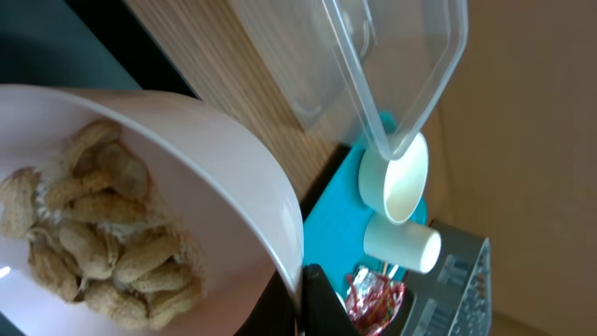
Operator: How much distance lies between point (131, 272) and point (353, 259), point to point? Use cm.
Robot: 34.4cm
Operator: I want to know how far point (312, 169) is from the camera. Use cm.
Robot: 32.6cm
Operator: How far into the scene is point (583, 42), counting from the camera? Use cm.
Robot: 35.6cm
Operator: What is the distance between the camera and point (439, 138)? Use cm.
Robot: 58.2cm
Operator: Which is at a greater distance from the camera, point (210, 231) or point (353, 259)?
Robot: Point (353, 259)
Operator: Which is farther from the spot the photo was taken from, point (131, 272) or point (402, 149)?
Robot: Point (402, 149)
